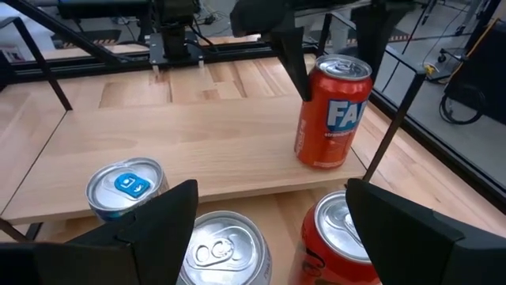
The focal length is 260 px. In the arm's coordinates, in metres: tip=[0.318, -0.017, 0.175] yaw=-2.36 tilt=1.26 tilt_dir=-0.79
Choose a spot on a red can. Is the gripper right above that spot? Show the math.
Red can: pixel (330, 261)
Where the gripper would land: (266, 262)
Error right in the picture ≈ 0.040 m
Error up in the picture ≈ 0.004 m
Picture right, in the arm's axes = (cos(yaw), sin(yaw)) = (cos(-2.36), sin(-2.36)) = (-0.710, -0.704)
Picture up, in the arm's axes = (-sin(yaw), cos(yaw)) = (0.704, -0.710)
Move = error right · picture right + error up · picture up = 0.040 · (-0.710, -0.704) + 0.004 · (0.704, -0.710) = (-0.026, -0.031) m
New position = tip + move = (0.318, -0.017) + (-0.026, -0.031) = (0.292, -0.048) m
Distance to move = √((-0.026)² + (-0.031)²) = 0.040 m
Lined up (within 0.02 m)? 0.040 ≥ 0.02, so no
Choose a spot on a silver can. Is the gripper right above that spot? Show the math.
Silver can: pixel (125, 184)
Where the gripper would land: (266, 262)
Error right in the picture ≈ -0.095 m
Error up in the picture ≈ 0.042 m
Picture right, in the arm's axes = (cos(yaw), sin(yaw)) = (cos(-2.36), sin(-2.36)) = (-0.710, -0.704)
Picture up, in the arm's axes = (-sin(yaw), cos(yaw)) = (0.704, -0.710)
Move = error right · picture right + error up · picture up = -0.095 · (-0.710, -0.704) + 0.042 · (0.704, -0.710) = (0.097, 0.037) m
New position = tip + move = (0.318, -0.017) + (0.097, 0.037) = (0.415, 0.020) m
Distance to move = √(0.097² + 0.037²) = 0.104 m
Lined up (within 0.02 m)? 0.104 ≥ 0.02, so no
